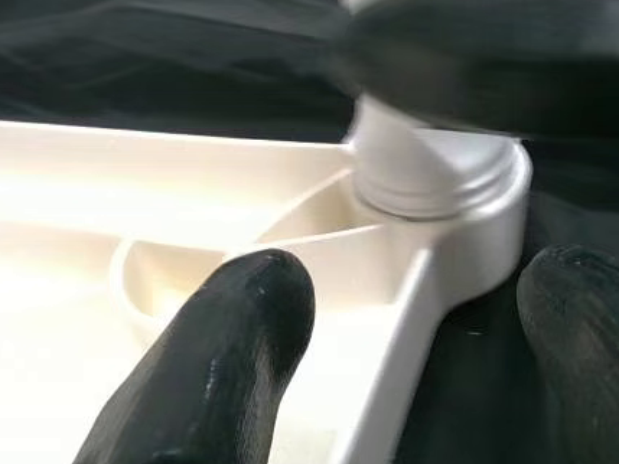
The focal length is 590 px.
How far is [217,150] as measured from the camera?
0.22 metres

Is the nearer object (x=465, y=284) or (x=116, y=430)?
(x=116, y=430)

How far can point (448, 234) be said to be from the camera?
170 mm

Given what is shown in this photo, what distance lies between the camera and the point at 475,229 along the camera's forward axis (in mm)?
169

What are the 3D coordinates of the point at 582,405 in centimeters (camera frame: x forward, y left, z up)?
(7.3, -3.6, -2.3)

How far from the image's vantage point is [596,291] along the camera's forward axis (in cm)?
7.2

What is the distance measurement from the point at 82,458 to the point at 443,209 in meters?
0.13

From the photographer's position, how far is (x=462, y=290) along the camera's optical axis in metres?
0.18

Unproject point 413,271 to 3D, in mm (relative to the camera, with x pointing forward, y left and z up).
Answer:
(174, -31, -12)

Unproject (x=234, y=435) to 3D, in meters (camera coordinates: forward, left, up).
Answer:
(0.063, 0.008, -0.022)

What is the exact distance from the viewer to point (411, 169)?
0.17m

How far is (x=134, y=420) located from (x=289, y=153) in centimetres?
15.3

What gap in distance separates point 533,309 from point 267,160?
0.13m

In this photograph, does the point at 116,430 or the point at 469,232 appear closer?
the point at 116,430

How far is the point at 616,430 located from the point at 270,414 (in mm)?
44

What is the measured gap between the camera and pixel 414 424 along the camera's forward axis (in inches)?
6.45

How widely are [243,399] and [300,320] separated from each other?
3.1 cm

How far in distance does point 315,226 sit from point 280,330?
0.404 feet

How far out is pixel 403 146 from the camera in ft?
0.54

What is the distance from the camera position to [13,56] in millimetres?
390
